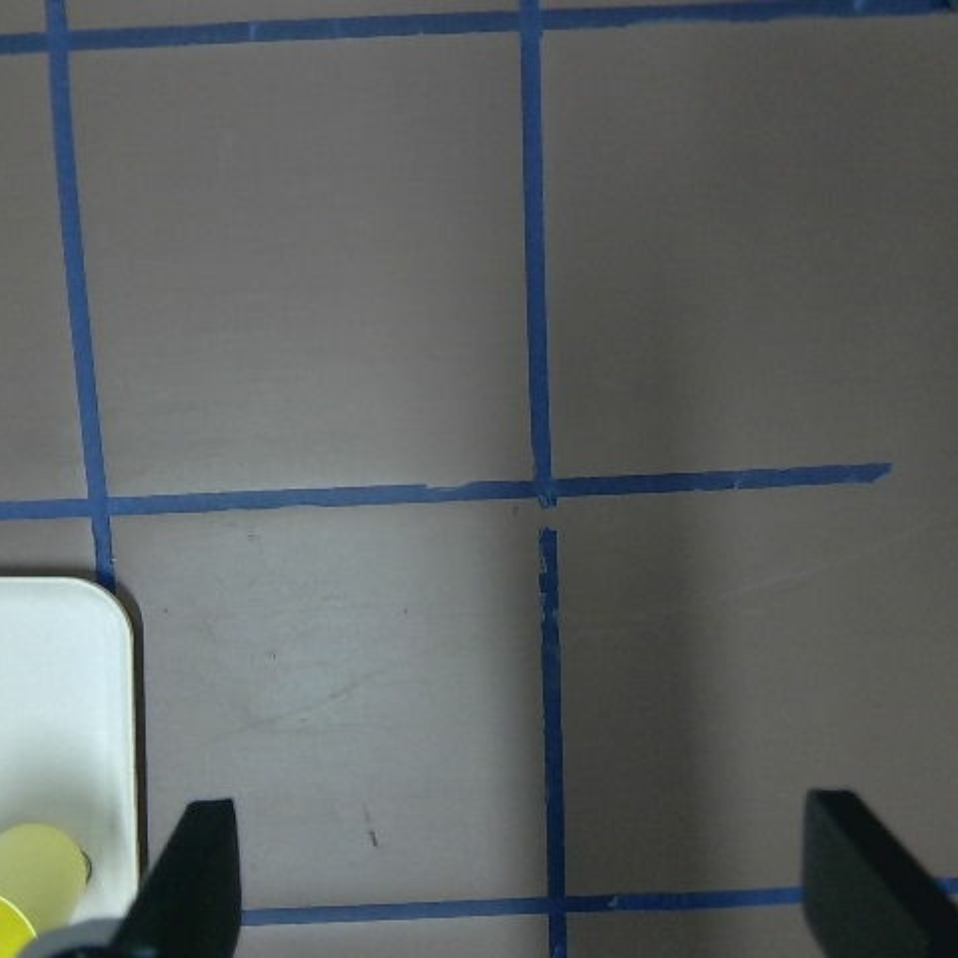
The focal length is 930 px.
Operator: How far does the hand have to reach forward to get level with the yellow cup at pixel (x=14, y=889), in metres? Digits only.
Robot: 0.270
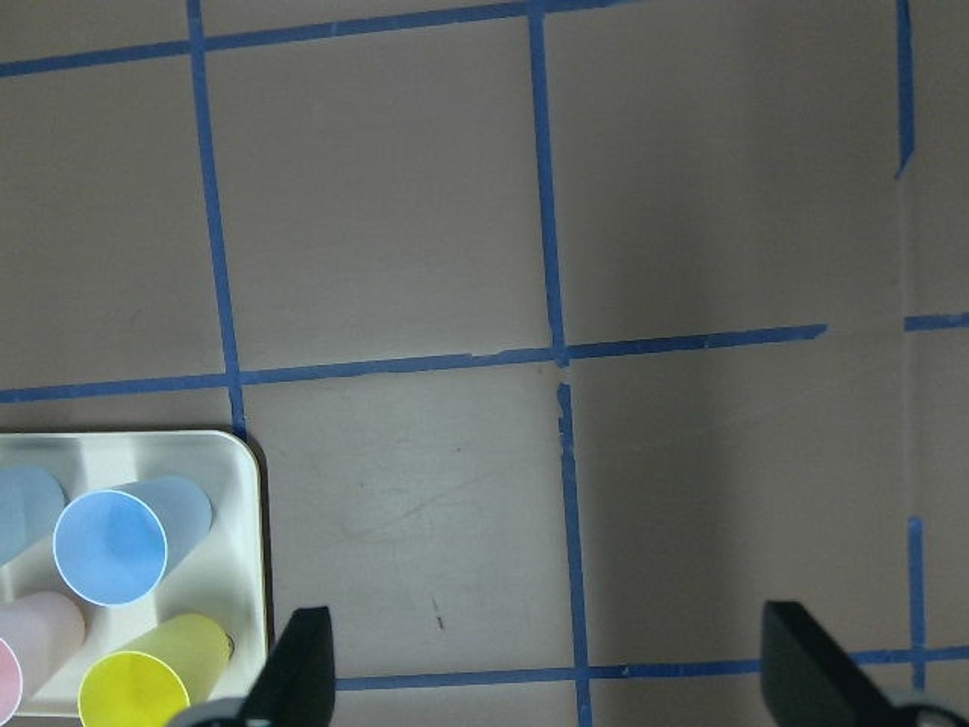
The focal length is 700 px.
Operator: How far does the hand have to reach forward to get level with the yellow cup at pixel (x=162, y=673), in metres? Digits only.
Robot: 0.315
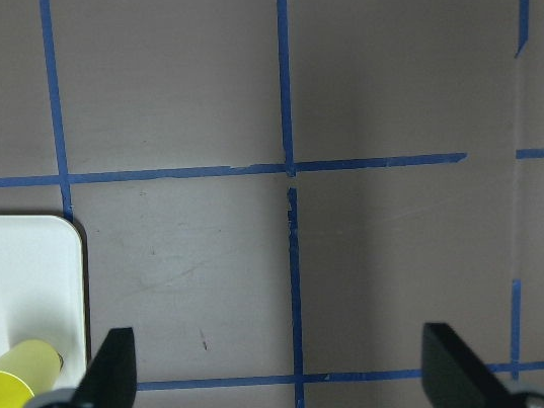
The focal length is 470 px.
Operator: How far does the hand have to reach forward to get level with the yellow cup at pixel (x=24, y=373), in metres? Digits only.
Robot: 0.273
